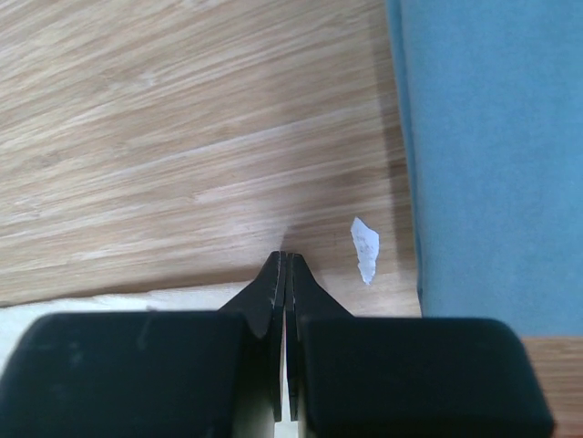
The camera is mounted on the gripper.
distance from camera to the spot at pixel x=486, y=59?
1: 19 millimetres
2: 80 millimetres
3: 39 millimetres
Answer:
2
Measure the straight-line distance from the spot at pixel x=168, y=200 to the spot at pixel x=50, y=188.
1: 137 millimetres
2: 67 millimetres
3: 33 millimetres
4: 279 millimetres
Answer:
2
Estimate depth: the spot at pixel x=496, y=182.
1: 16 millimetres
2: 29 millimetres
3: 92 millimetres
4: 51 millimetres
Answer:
3
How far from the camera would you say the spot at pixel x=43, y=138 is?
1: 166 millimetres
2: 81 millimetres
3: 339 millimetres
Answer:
1
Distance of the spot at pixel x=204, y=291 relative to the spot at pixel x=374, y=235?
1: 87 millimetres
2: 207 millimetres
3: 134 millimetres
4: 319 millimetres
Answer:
1
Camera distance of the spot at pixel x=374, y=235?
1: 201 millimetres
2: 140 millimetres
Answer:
2
